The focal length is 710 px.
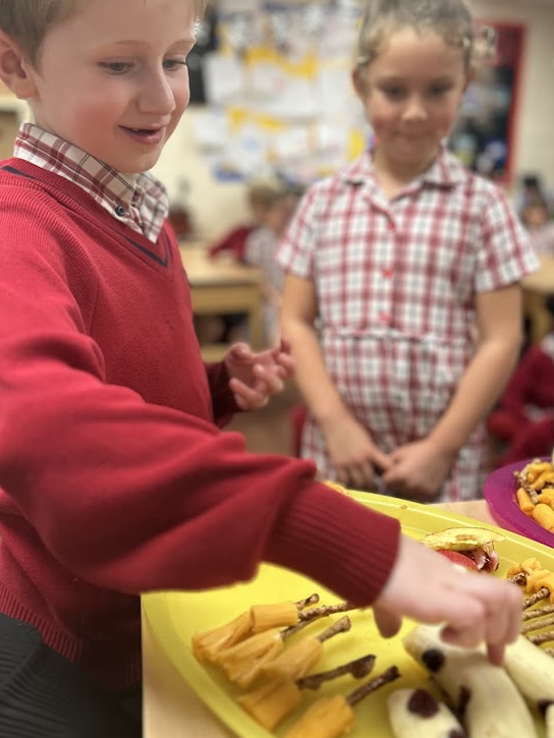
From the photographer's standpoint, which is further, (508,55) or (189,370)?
(508,55)

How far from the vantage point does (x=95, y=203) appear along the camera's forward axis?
2.06 ft

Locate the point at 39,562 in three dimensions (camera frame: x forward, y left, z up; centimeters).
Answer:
(63, 21, -17)

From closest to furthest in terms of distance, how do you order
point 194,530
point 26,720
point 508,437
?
point 194,530 → point 26,720 → point 508,437

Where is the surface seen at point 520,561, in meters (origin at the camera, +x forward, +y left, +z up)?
(0.68, -0.23, -0.18)

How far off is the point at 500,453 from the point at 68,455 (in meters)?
2.48

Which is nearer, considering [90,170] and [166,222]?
[90,170]

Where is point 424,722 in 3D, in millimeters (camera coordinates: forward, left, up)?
(458, -93, -224)

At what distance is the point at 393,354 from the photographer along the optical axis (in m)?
1.14

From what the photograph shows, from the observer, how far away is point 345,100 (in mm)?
5393

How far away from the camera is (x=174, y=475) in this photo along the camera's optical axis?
41 cm

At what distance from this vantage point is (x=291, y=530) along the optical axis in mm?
434

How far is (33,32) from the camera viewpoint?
1.75 ft

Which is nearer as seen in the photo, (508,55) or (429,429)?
(429,429)

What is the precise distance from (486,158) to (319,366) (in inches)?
208

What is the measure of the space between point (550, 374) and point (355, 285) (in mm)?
1729

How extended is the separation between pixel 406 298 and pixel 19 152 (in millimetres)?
690

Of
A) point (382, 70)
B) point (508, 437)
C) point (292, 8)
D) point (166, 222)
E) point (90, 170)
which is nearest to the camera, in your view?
point (90, 170)

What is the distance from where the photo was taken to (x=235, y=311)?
3.73 metres

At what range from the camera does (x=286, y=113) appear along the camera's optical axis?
5.34m

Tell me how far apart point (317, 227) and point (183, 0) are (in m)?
0.69

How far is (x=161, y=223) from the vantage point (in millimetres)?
732

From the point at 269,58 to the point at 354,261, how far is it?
457 cm
